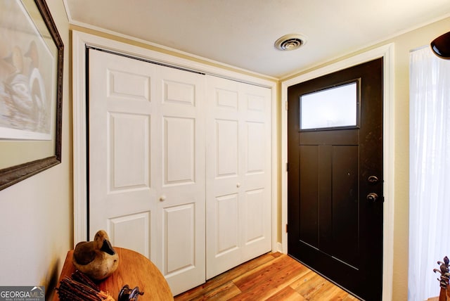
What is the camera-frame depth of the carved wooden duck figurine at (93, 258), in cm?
80.1
